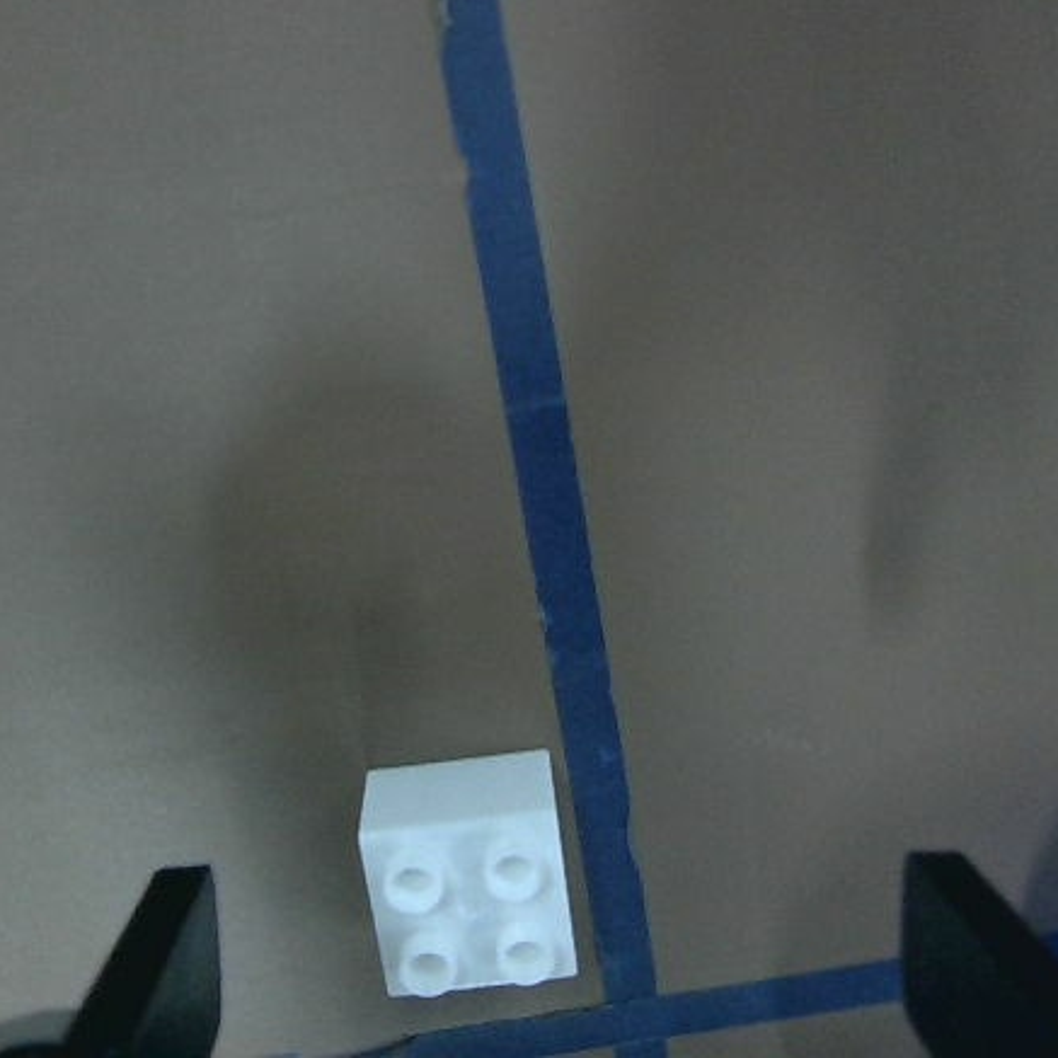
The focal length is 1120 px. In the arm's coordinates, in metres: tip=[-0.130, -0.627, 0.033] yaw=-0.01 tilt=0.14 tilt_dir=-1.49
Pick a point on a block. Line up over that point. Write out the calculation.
Block: at (461, 838)
Spot straight below the gripper: (539, 801)
Error right in the image ≈ -0.013 m
Error up in the image ≈ -0.005 m
Image right, in the arm's axes = (cos(yaw), sin(yaw)) = (cos(-0.01), sin(-0.01)) = (1.000, -0.010)
Image up, in the arm's axes = (-sin(yaw), cos(yaw)) = (0.010, 1.000)
Move = error right × image right + error up × image up = -0.013 × (1.000, -0.010) + (-0.005) × (0.010, 1.000) = (-0.013, -0.005) m
Goal = tip + move = (-0.130, -0.627) + (-0.013, -0.005) = (-0.143, -0.632) m
Distance to move = √((-0.013)² + (-0.005)²) = 0.014 m
Lined up already (within 0.02 m)? 0.014 < 0.02, so yes
